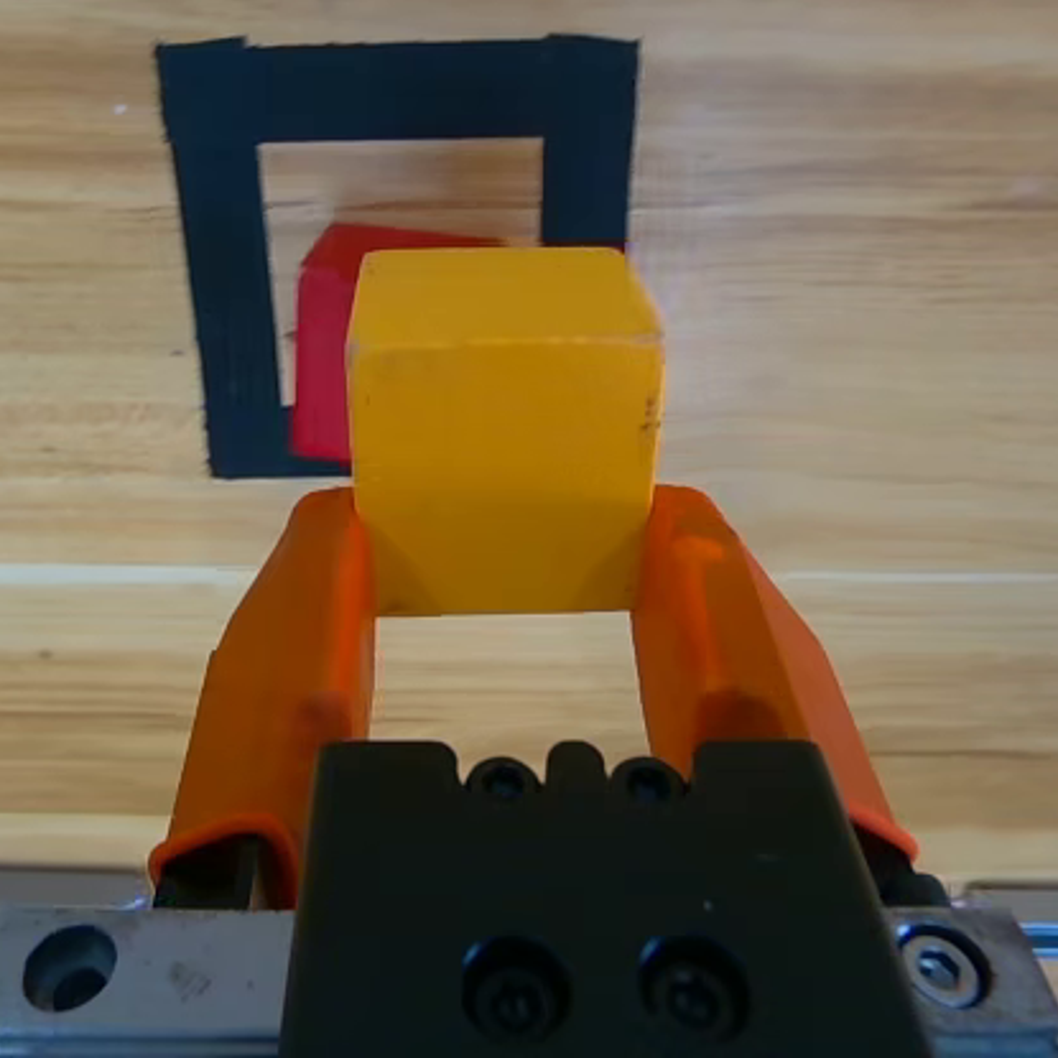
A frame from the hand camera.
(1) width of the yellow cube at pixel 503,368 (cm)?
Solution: 3.9 cm
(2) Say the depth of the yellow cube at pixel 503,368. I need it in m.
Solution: 0.125 m
